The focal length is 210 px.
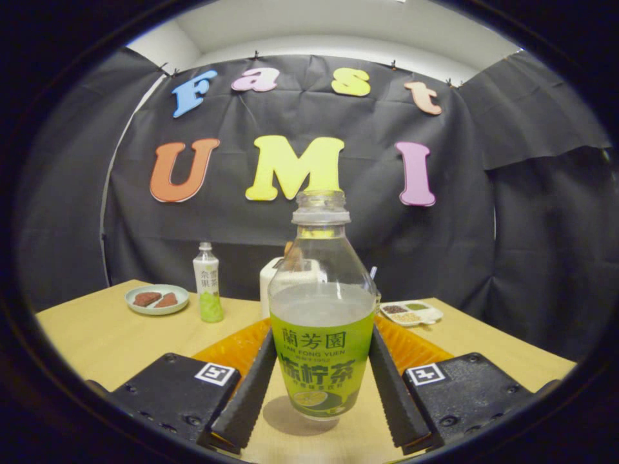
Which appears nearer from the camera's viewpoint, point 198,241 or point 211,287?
point 211,287

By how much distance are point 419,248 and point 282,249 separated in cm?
50.2

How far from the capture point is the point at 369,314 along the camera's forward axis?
0.100 meters

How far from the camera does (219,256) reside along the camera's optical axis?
0.674 m

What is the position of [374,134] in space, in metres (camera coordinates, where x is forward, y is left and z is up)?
(0.723, -0.253, 0.456)

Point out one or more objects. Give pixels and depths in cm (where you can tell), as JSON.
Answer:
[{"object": "plate", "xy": [157, 299], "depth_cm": 45.8}, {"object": "table", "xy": [94, 335]}, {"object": "white tray", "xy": [411, 312], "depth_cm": 50.1}, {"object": "small bottle", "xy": [207, 283], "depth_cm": 42.4}, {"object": "white container", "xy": [269, 277]}, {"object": "orange ribbed mat", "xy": [236, 348], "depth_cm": 9.3}]

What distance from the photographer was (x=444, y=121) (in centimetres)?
71.2

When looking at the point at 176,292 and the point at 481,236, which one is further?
the point at 481,236

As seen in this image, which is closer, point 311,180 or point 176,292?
point 176,292

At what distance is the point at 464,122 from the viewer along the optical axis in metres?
0.704

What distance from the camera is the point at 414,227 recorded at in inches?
27.85

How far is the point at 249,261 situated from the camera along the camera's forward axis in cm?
67.8

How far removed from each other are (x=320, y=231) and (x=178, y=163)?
847 millimetres

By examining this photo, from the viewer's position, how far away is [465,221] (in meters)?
0.700

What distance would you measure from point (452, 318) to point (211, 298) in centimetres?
65.1

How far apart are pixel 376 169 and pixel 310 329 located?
742 millimetres

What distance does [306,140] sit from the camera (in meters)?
0.715

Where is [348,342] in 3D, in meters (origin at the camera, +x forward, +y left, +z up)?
(0.092, -0.019, -0.066)
